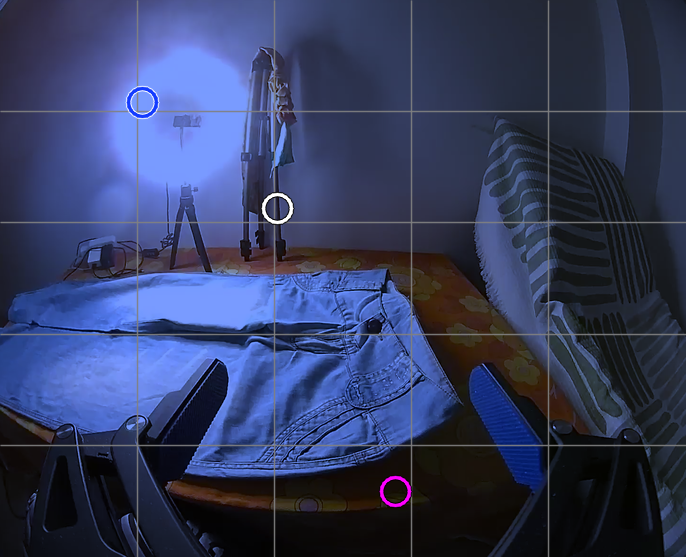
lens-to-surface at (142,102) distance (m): 0.54
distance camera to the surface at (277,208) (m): 0.64
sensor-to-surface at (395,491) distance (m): 0.23
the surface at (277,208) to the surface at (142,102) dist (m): 0.51
